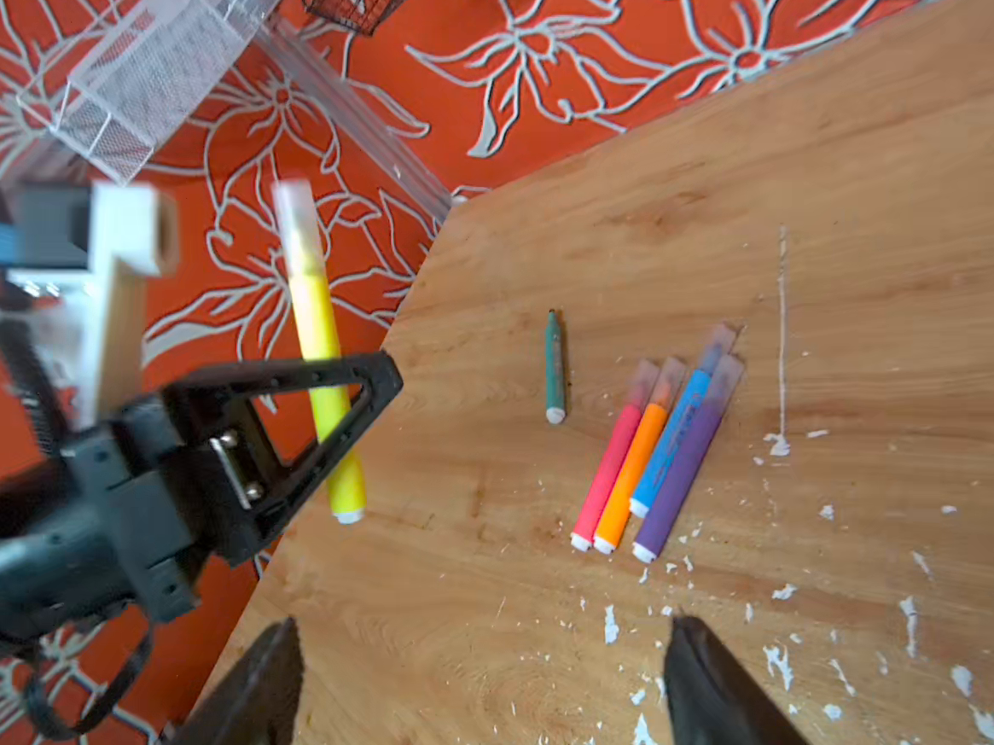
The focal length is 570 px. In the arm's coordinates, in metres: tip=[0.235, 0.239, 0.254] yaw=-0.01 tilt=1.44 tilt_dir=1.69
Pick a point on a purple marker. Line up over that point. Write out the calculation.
Purple marker: at (694, 445)
Where the gripper would land: below the picture
Offset right in the picture ≈ -0.023 m
Offset up in the picture ≈ 0.196 m
Picture right, in the arm's axes = (cos(yaw), sin(yaw)) = (cos(-0.01), sin(-0.01)) = (1.000, -0.010)
Picture up, in the arm's axes = (-sin(yaw), cos(yaw)) = (0.010, 1.000)
Move = offset right × picture right + offset up × picture up = -0.023 × (1.000, -0.010) + 0.196 × (0.010, 1.000) = (-0.021, 0.196) m
Target = tip + move = (0.235, 0.239) + (-0.021, 0.196) = (0.214, 0.435) m
Length of the move = √((-0.021)² + 0.196²) = 0.197 m
Lined up before the move (within 0.02 m)? 0.197 ≥ 0.02, so no
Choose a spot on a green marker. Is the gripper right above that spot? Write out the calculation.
Green marker: at (551, 331)
Where the gripper would land: below the picture
Offset right in the picture ≈ -0.107 m
Offset up in the picture ≈ 0.368 m
Picture right, in the arm's axes = (cos(yaw), sin(yaw)) = (cos(-0.01), sin(-0.01)) = (1.000, -0.010)
Picture up, in the arm's axes = (-sin(yaw), cos(yaw)) = (0.010, 1.000)
Move = offset right × picture right + offset up × picture up = -0.107 × (1.000, -0.010) + 0.368 × (0.010, 1.000) = (-0.103, 0.369) m
Target = tip + move = (0.235, 0.239) + (-0.103, 0.369) = (0.132, 0.608) m
Length of the move = √((-0.103)² + 0.369²) = 0.383 m
Lined up (within 0.02 m)? 0.383 ≥ 0.02, so no
